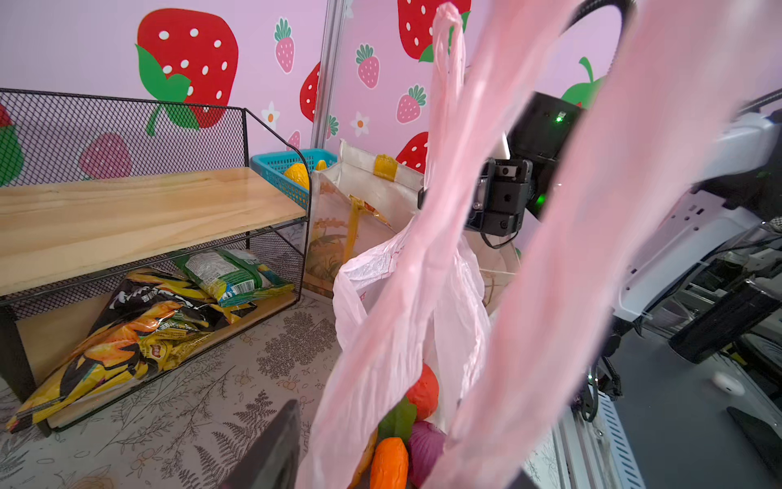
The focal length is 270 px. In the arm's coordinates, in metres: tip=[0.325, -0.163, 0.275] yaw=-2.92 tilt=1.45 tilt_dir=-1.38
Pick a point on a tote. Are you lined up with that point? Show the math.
Tote: at (367, 185)
Spot straight below the gripper: below the picture
Offset right in the picture ≈ 0.004 m
Offset up in the picture ≈ 0.426 m
Picture right, in the arm's axes = (cos(yaw), sin(yaw)) = (cos(-2.92), sin(-2.92)) = (-0.976, -0.220)
Picture up, in the arm's axes = (-sin(yaw), cos(yaw)) = (0.220, -0.976)
Move = offset right × picture right + offset up × picture up = 0.004 × (-0.976, -0.220) + 0.426 × (0.220, -0.976) = (0.090, -0.417) m
New position = tip + move = (0.325, -0.163) + (0.090, -0.417) = (0.415, -0.580) m
Length of the move = √(0.090² + (-0.417)²) = 0.427 m
Lined up (within 0.02 m)? 0.427 ≥ 0.02, so no
